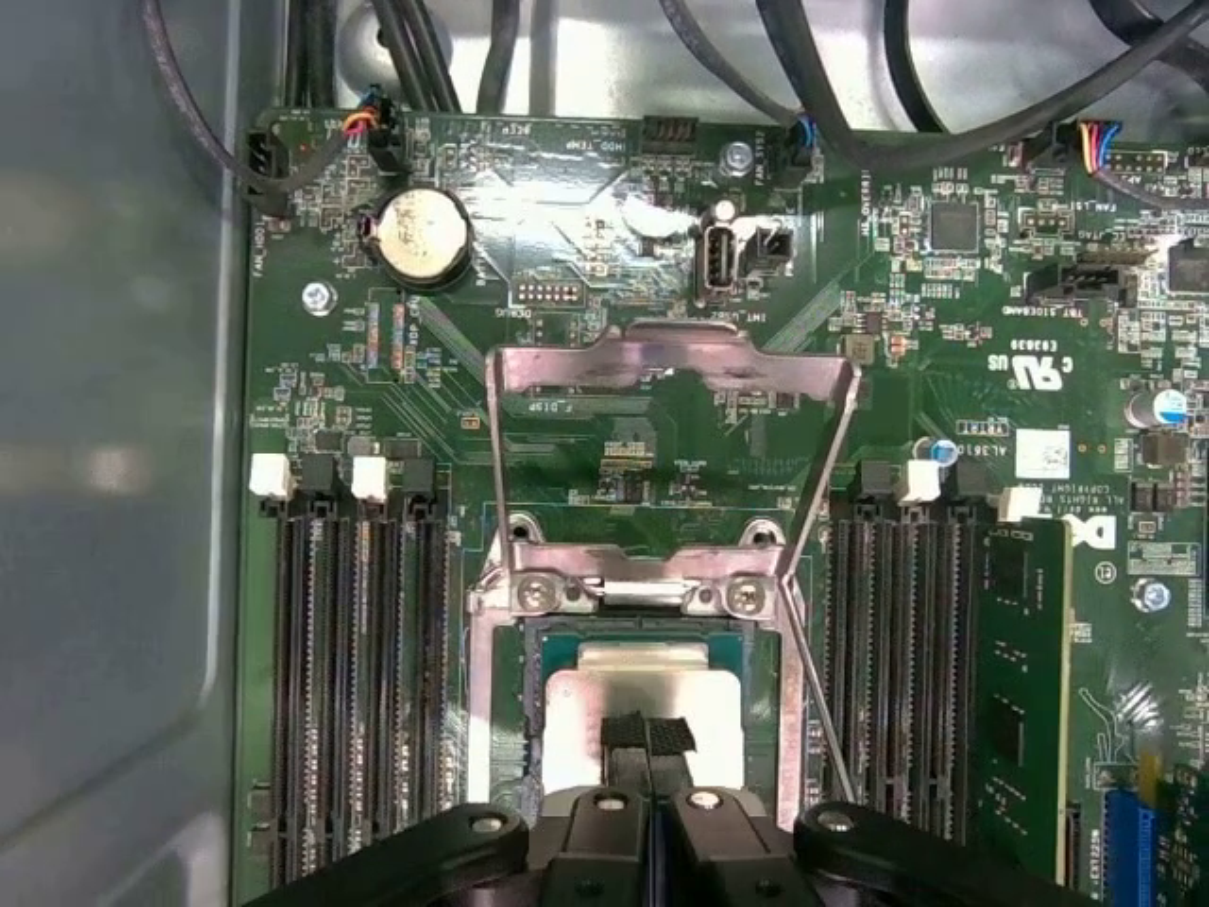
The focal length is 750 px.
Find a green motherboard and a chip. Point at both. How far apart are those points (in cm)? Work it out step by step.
Green motherboard: at (1005, 618), depth ~ 15.8 cm
Chip: at (954, 218), depth ~ 17.5 cm
Difference across the image ~ 9.1 cm
Depth difference = 17.5 - 15.8 = 1.7 cm
Distance = sqrt(difference across the image**2 + depth difference**2) = sqrt(9.1**2 + 1.7**2) = 9.3 cm
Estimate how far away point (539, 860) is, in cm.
10.1
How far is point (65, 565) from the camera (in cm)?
11.5
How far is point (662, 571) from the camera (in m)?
0.17
